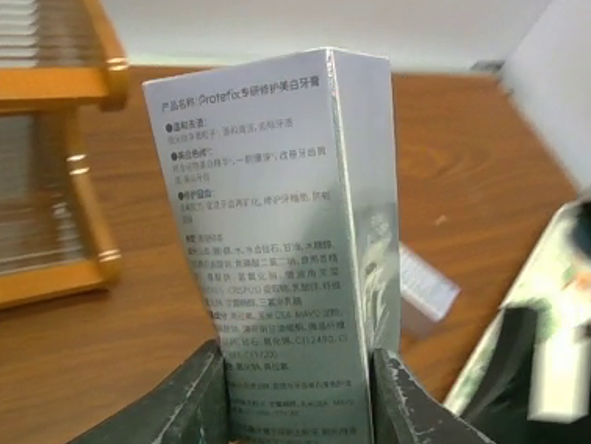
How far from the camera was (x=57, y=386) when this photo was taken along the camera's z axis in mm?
396

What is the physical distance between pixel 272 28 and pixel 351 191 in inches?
24.36

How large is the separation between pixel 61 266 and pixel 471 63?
26.98 inches

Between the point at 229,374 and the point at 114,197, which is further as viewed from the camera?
the point at 114,197

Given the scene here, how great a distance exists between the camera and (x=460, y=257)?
0.609m

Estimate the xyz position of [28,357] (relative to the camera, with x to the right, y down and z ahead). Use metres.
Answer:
(-0.173, 0.088, 0.403)

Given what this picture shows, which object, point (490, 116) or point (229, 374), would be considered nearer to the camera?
point (229, 374)

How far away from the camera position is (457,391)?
48.9cm

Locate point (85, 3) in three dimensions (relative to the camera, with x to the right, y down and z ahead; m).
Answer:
(-0.121, -0.125, 0.366)

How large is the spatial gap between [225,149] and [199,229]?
0.060 ft

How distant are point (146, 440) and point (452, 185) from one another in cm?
62.8

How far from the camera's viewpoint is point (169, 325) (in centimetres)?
45.1

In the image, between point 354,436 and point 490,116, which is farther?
point 490,116

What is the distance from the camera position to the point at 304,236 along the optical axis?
11.8 cm

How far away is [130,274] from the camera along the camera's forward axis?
46.7cm

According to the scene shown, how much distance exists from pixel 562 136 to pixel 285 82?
2.790ft

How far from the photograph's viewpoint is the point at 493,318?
0.572m

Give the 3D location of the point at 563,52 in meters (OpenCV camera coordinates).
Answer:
(0.380, -0.240, 0.851)

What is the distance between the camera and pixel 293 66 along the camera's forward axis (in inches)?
4.41

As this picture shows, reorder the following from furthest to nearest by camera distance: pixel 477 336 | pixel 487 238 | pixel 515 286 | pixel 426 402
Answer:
pixel 487 238 > pixel 515 286 > pixel 477 336 > pixel 426 402

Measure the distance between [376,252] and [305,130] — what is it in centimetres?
3.3

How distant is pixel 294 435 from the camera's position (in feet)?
0.424

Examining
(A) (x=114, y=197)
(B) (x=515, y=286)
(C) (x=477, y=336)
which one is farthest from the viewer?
(B) (x=515, y=286)
